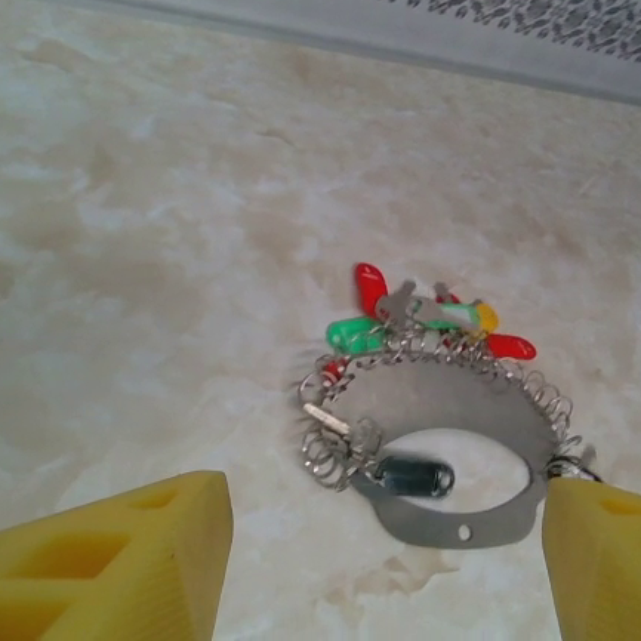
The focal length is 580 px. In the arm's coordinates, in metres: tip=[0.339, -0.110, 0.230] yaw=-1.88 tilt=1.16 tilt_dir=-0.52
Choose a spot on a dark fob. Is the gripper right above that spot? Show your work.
Dark fob: at (416, 477)
Where the gripper would land: below the image
Gap right in the image ≈ 0.122 m
Gap up in the image ≈ 0.092 m
Image right, in the arm's axes = (cos(yaw), sin(yaw)) = (cos(-1.88), sin(-1.88)) = (-0.304, -0.953)
Image up, in the arm's axes = (-sin(yaw), cos(yaw)) = (0.953, -0.304)
Move = gap right × image right + gap up × image up = 0.122 × (-0.304, -0.953) + 0.092 × (0.953, -0.304) = (0.051, -0.144) m
Goal = tip + move = (0.339, -0.110) + (0.051, -0.144) = (0.390, -0.254) m
Length of the move = √(0.051² + (-0.144)²) = 0.153 m
Lined up (within 0.02 m)? 0.153 ≥ 0.02, so no
